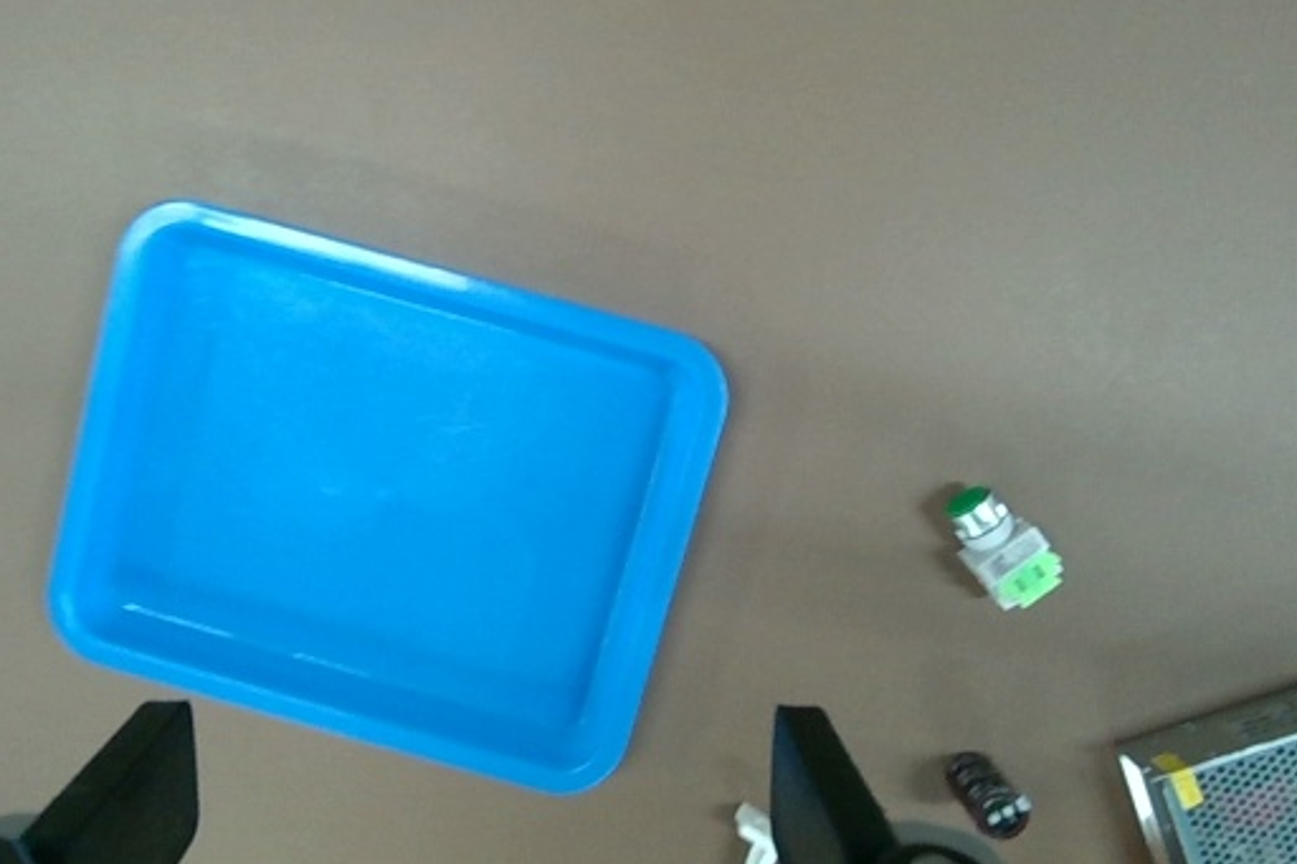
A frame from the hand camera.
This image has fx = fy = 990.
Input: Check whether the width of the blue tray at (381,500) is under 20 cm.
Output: No
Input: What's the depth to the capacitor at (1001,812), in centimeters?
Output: 52.0 cm
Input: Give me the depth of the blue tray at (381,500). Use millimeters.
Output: 558 mm
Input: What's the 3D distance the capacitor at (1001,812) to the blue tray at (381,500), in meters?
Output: 0.376 m
